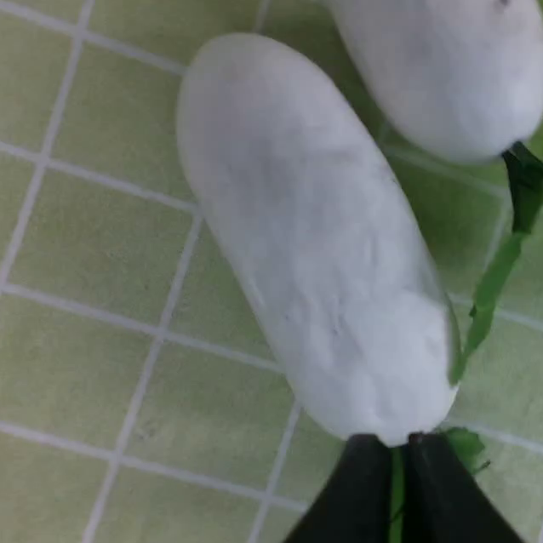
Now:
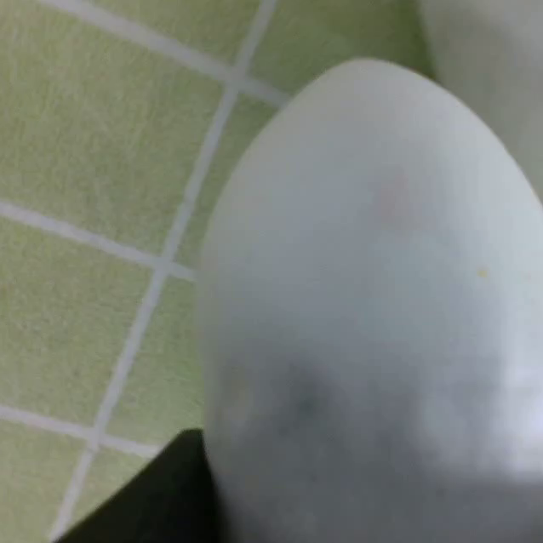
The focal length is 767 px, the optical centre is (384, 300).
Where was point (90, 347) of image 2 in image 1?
[152, 269]
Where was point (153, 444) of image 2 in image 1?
[203, 338]
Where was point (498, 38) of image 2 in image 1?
[385, 31]
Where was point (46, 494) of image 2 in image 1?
[125, 374]
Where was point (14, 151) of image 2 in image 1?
[103, 140]
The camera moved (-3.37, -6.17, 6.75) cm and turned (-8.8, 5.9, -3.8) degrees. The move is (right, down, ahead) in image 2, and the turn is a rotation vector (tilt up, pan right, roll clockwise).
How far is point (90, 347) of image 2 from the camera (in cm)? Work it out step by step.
In image 1: (152, 269)
Lens distortion: small
Corrected for the turn = (152, 269) rotated by (8.8, -5.9, 3.8) degrees = (64, 127)
Shift in y = 127 − 347 = -220 px
Pixels from centre = 127 − 300 = -173 px
Depth = (focal length × move down − pixels from centre × move ahead) / shift = (767 × (-6.17) − (-173) × 6.75) / (-220) = (-4732.39 − (-1167.75)) / (-220) = -3564.64 / (-220) = 16.2 cm
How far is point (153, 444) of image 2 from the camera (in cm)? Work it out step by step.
In image 1: (203, 338)
Lens distortion: small
Corrected for the turn = (203, 338) rotated by (8.8, -5.9, 3.8) degrees = (118, 204)
Shift in y = 204 − 444 = -240 px
Pixels from centre = 204 − 300 = -96 px
Depth = (focal length × move down − pixels from centre × move ahead) / shift = (767 × (-6.17) − (-96) × 6.75) / (-240) = (-4732.39 − (-648)) / (-240) = -4084.39 / (-240) = 17.0 cm
